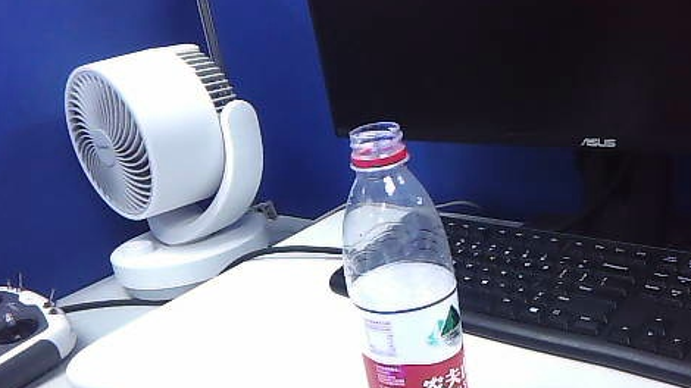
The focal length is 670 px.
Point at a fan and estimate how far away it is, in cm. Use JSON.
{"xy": [171, 165], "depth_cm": 78.5}
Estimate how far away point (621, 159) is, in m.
0.604
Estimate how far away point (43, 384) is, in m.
0.698
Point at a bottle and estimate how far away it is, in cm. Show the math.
Position in the image: (406, 327)
Edge pixels: (357, 309), (456, 287)
Apparent size = sqrt((456 - 357)**2 + (309 - 287)**2) = 101 px
Real size ~ 5.8 cm
Depth = focal length * real size / apparent size = 670 * 5.8 / 101 = 38.5 cm
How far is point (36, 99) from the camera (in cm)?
85.0
